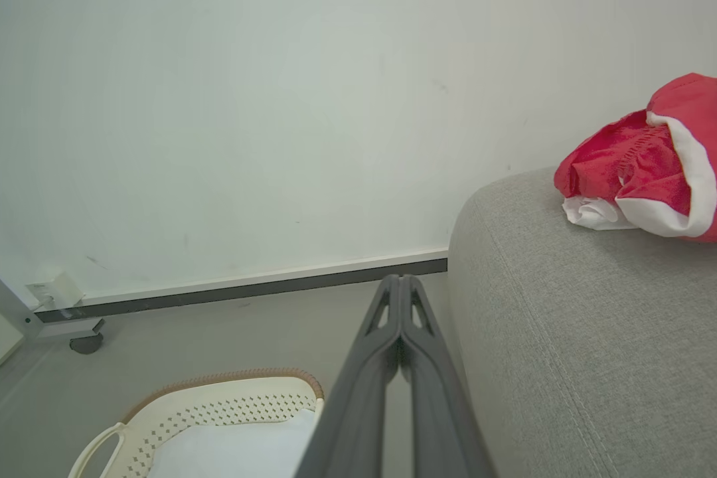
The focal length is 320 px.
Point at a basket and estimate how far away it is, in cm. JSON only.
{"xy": [259, 396], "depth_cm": 49.7}
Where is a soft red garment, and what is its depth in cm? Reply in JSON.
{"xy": [705, 170], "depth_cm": 20.4}
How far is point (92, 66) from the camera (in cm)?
55.4
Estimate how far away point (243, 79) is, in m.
0.580
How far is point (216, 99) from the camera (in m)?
0.598
